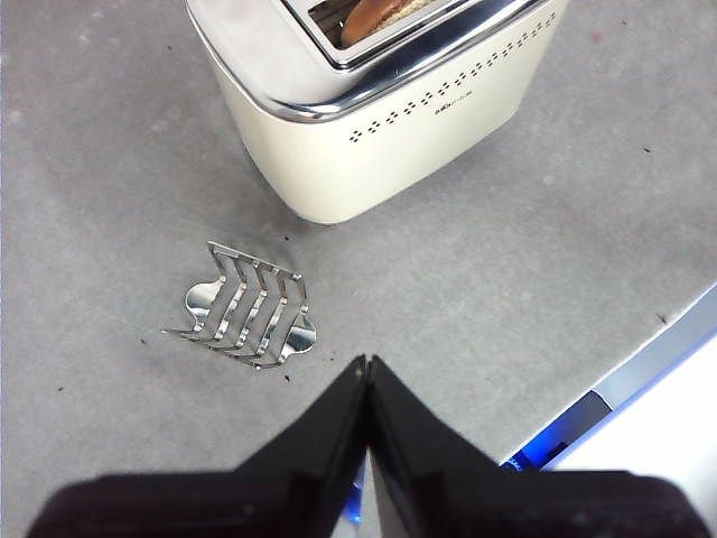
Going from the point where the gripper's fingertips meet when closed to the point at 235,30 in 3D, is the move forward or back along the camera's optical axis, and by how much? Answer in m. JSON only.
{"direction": "forward", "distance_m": 0.176}

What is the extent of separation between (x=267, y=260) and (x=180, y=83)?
0.690ft

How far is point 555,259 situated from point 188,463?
348mm

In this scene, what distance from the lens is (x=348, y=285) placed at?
0.443 m

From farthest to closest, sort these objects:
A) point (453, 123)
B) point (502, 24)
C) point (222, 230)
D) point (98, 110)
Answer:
point (98, 110) → point (222, 230) → point (453, 123) → point (502, 24)

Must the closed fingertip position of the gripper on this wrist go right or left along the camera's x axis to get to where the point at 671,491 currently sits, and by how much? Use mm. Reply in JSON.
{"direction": "right", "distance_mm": 32}

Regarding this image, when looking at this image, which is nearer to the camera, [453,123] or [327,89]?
[327,89]

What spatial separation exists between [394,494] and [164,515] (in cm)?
4.5

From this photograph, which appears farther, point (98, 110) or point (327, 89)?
point (98, 110)

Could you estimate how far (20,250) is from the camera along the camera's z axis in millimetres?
454

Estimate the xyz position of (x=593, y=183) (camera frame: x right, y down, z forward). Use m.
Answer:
(0.209, -0.080, 0.474)

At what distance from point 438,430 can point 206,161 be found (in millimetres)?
444

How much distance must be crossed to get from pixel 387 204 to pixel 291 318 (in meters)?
0.135

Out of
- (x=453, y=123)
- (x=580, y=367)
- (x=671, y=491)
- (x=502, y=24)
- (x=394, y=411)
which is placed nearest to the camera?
(x=671, y=491)

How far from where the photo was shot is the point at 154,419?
1.340 feet

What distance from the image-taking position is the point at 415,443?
0.086 m

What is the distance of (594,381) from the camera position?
0.420 metres

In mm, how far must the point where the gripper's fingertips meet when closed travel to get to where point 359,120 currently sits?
218

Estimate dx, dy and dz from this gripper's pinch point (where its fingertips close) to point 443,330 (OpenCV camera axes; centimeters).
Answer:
(6.3, 2.2, 30.8)

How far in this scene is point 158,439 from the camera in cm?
40.4

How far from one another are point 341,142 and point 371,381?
230 mm

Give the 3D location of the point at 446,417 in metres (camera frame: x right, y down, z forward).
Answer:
(0.064, 0.119, 0.410)

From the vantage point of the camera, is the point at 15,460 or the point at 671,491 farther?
the point at 15,460

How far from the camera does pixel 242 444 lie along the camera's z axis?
403 mm

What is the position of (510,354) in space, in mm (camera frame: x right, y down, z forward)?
(119, 71, 425)

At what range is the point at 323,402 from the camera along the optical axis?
10.2 centimetres

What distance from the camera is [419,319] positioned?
1.421ft
